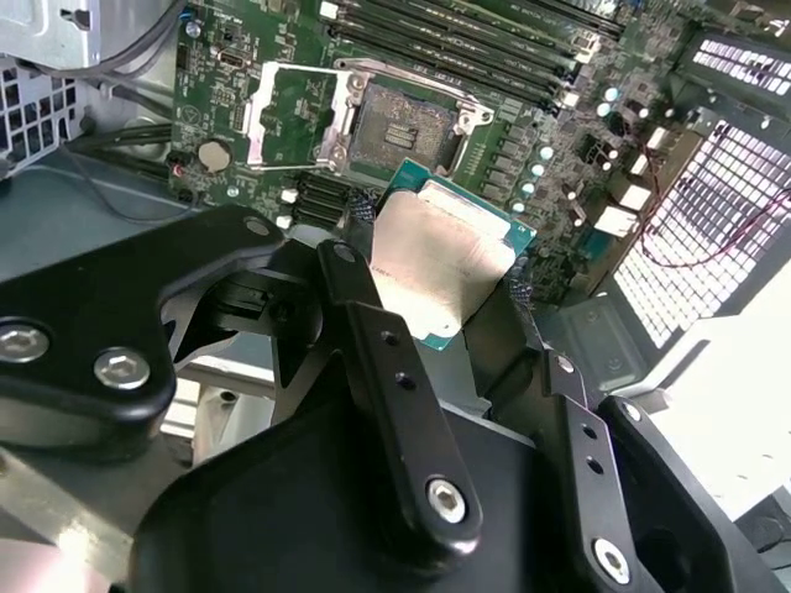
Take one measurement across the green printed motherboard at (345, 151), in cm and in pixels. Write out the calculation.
Physical size ≈ 30.2 cm
Opposite edges: (173, 151), (635, 151)
Size in the image = 635 − 173 = 462 px
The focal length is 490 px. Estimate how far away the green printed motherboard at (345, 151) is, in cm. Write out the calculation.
Distance from the camera = focal length × physical size ÷ size in the image = 490 × 30.2 ÷ 462 = 32.0 cm
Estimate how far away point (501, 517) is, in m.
0.071
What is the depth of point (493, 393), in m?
0.131
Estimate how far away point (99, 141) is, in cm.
32.6
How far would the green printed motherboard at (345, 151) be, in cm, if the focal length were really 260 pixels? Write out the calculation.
Distance from the camera = focal length × physical size ÷ size in the image = 260 × 30.2 ÷ 462 = 17.0 cm
